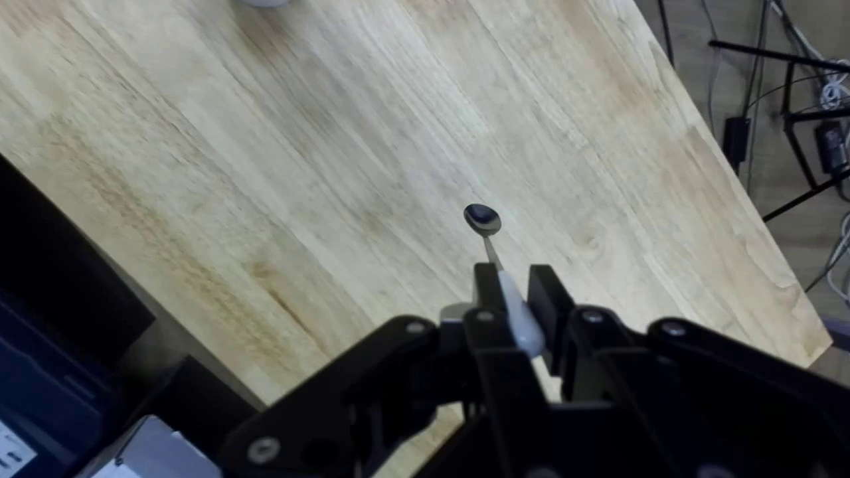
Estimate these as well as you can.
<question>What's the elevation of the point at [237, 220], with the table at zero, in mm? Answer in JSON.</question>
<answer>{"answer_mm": 0}</answer>
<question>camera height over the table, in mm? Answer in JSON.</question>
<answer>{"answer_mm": 448}</answer>
